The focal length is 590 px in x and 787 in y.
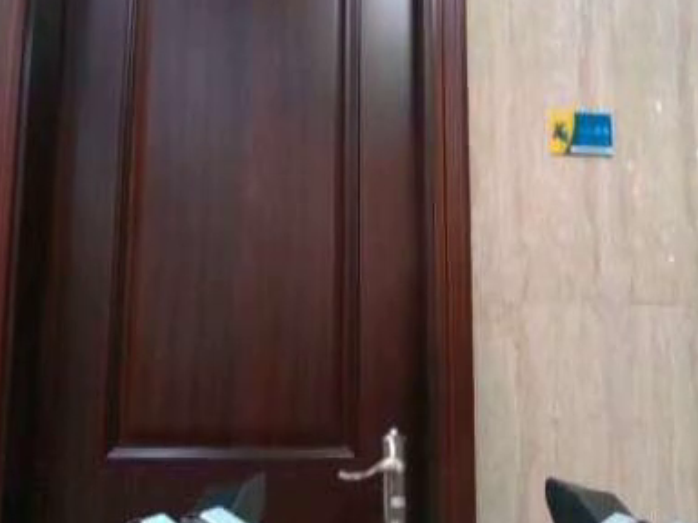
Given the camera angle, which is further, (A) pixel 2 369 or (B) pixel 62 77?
(B) pixel 62 77

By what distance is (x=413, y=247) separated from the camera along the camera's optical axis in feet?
3.580

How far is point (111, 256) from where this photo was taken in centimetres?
107.0

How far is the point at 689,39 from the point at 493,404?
65.2 centimetres

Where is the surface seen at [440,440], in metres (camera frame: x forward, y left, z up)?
(0.941, -0.148, -0.216)

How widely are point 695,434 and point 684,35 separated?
55.9 centimetres

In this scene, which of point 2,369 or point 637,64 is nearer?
point 2,369

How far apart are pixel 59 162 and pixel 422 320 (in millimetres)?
679

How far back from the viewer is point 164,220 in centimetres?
108.6

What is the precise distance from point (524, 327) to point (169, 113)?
69.8cm

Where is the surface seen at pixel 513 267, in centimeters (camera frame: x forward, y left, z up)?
(100.3, -28.1, -0.8)

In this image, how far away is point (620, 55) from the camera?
1.083 meters

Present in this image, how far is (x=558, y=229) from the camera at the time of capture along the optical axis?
1.021 m

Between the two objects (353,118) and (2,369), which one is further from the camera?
(353,118)

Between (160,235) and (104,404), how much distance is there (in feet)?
0.788

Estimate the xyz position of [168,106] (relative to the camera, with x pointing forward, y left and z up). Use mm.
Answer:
(1117, 331, 213)

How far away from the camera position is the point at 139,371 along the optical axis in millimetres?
1046

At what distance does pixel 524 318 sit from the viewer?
99.1cm

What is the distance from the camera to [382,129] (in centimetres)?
112.7

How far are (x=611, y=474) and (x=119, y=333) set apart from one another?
86.4 cm

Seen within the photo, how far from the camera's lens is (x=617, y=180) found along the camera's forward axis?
3.428 feet
